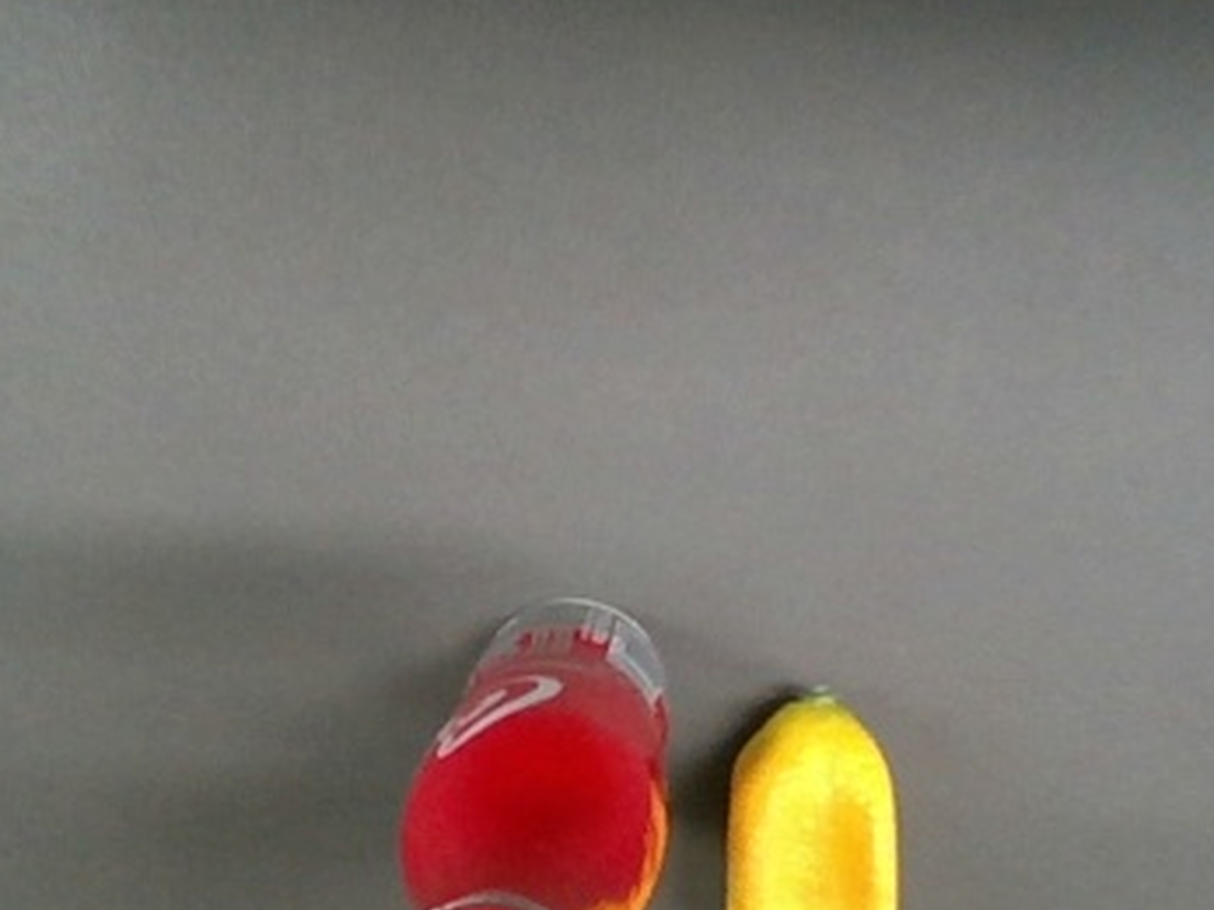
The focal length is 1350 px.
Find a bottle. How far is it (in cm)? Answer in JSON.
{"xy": [540, 792], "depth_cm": 24.5}
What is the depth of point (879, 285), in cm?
34.8
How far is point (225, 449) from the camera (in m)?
0.354
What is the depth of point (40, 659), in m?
0.362
